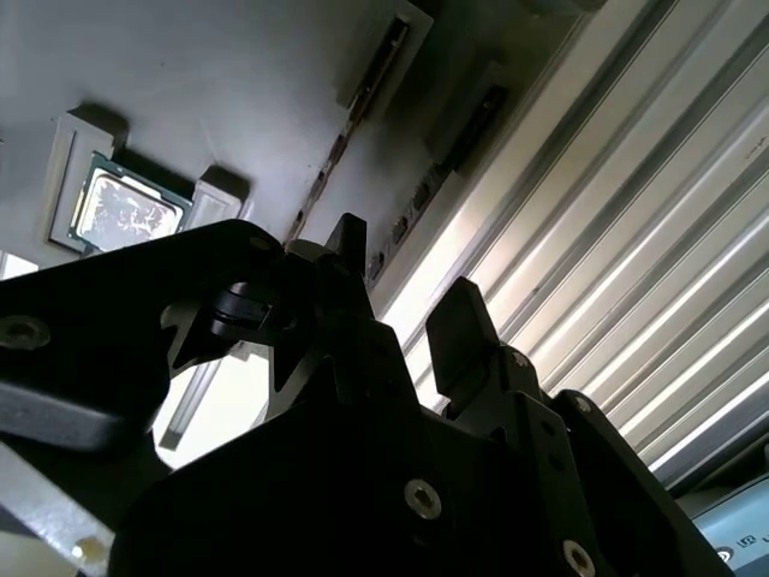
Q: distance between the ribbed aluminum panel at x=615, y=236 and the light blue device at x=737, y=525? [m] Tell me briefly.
Approximately 0.179 metres.
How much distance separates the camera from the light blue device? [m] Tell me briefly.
Roughly 0.252 metres.
